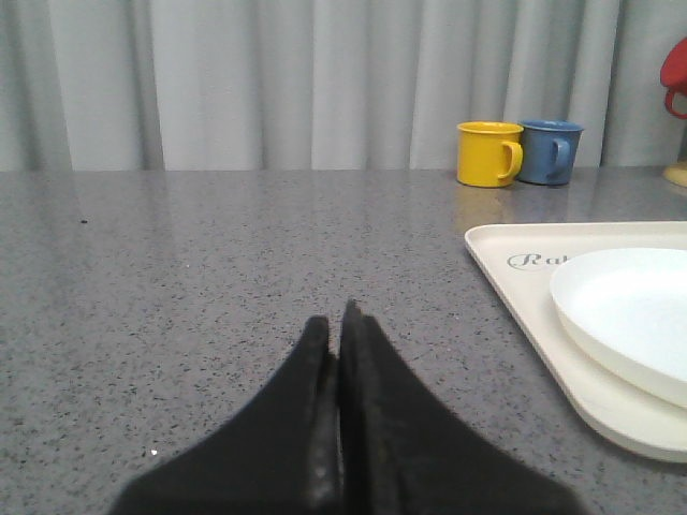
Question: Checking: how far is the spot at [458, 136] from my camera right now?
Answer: 28.4 in

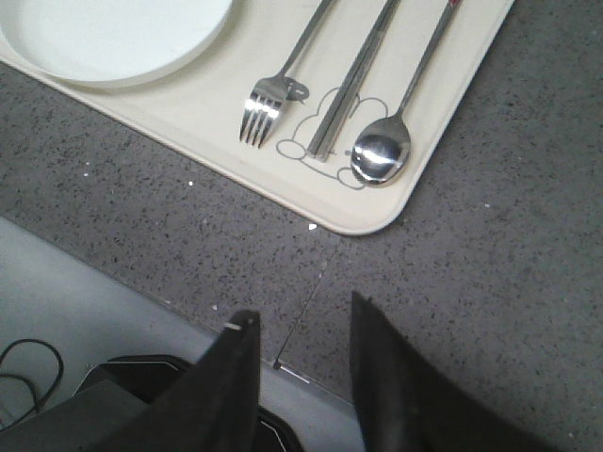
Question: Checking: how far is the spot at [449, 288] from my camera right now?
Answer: 11.1 in

